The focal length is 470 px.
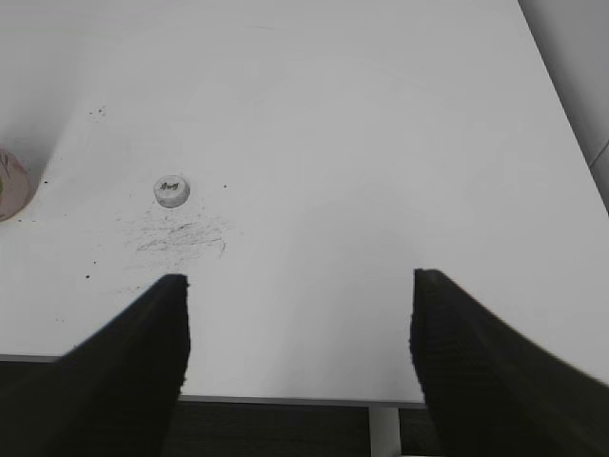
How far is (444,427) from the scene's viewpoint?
3.91 inches

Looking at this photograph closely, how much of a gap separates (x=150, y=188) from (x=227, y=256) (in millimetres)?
108

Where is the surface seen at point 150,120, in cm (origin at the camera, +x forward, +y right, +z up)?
(49.2, -16.3, 9.5)

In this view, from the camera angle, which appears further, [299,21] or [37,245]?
[299,21]

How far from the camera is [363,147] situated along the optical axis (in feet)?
1.542

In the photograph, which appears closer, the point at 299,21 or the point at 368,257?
the point at 368,257

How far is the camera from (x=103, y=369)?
7.7cm

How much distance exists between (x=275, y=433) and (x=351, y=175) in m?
0.850

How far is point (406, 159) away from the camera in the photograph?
0.461 metres

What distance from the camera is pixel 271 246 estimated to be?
403 millimetres

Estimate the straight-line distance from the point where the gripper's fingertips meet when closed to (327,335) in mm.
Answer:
247

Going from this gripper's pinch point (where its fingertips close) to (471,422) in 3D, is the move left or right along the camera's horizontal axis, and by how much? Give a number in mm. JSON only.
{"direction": "right", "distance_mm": 31}

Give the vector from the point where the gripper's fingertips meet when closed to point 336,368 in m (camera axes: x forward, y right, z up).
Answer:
(0.222, 0.023, -0.090)

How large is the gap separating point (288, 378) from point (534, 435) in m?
0.294

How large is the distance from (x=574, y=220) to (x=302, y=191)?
0.804ft

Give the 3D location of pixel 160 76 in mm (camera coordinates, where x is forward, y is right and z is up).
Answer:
(533, -166, 152)

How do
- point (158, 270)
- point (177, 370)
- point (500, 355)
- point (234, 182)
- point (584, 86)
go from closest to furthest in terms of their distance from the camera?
point (500, 355) < point (177, 370) < point (158, 270) < point (234, 182) < point (584, 86)

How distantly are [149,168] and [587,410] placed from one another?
43.9 cm

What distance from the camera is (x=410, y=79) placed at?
530 millimetres

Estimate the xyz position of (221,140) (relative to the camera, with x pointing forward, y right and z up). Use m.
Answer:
(0.476, -0.087, 0.072)

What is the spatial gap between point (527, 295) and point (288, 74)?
338mm

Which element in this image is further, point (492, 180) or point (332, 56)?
point (332, 56)

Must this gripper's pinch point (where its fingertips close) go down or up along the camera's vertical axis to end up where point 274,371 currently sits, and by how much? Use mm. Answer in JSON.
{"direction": "down", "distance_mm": 92}

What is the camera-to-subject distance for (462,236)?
1.342ft

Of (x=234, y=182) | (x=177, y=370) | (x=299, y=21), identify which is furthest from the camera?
(x=299, y=21)

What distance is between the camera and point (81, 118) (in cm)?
49.3

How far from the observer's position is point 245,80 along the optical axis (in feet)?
1.737
